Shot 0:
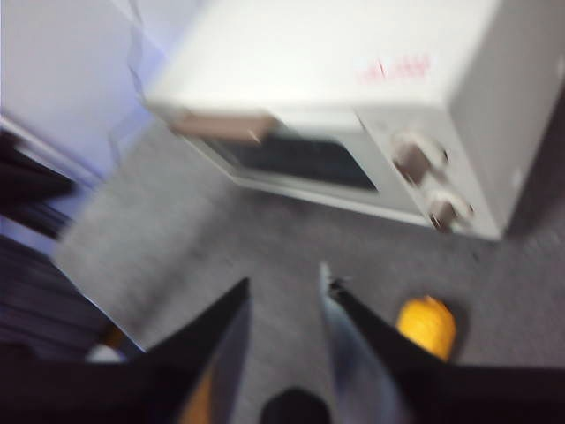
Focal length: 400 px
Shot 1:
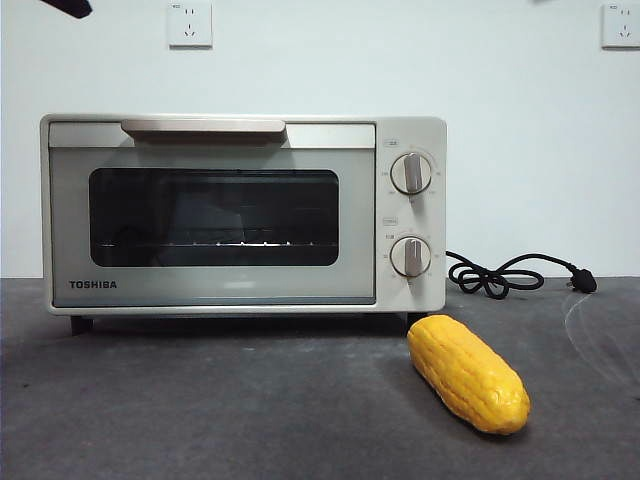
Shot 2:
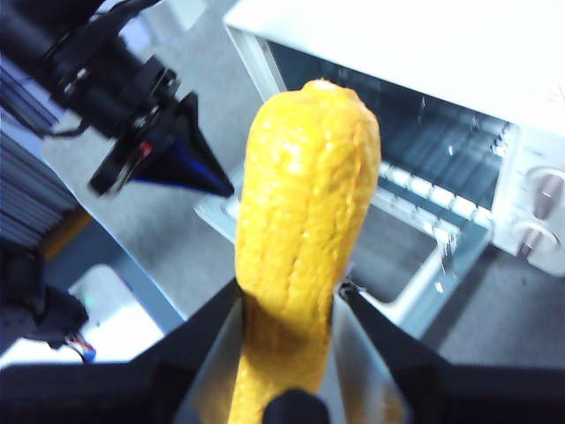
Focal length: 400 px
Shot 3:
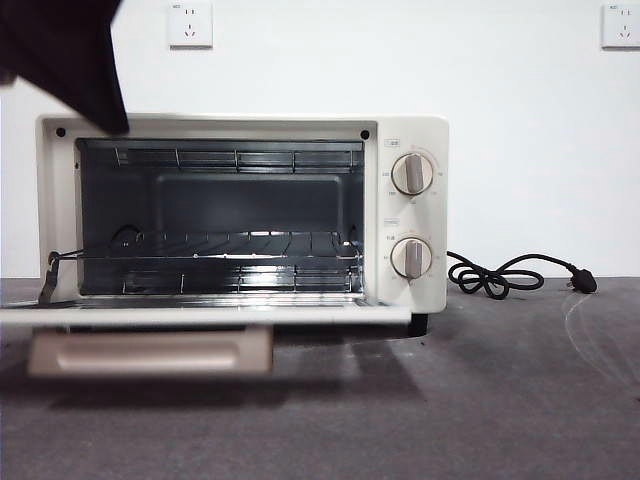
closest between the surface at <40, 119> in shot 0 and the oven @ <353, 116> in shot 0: the oven @ <353, 116> in shot 0
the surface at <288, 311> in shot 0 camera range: 17.3 inches
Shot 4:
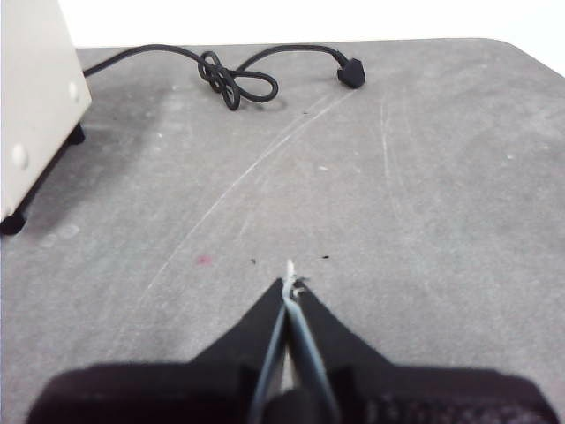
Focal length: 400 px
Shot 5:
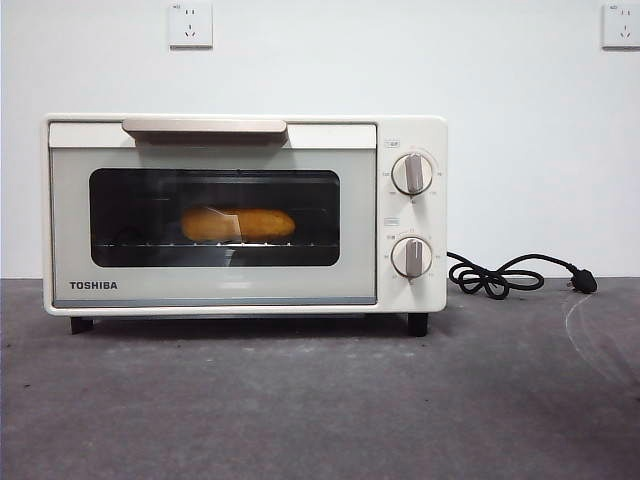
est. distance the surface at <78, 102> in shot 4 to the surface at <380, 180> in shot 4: 11.9 inches
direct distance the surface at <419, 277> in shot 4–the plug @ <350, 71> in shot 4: 13.5 inches
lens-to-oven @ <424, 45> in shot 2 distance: 12.2 inches
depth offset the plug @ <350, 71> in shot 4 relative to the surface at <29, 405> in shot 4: 12.7 inches
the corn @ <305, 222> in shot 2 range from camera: 4.0 inches
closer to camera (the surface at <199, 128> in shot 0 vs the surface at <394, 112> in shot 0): the surface at <394, 112> in shot 0
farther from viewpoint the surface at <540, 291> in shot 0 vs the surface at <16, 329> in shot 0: the surface at <16, 329> in shot 0
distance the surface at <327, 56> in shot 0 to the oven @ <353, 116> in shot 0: 2.3 inches
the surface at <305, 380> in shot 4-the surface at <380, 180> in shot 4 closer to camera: the surface at <305, 380> in shot 4
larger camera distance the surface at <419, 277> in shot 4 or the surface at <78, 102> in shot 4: the surface at <78, 102> in shot 4
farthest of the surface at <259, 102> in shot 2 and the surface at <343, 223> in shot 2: the surface at <259, 102> in shot 2
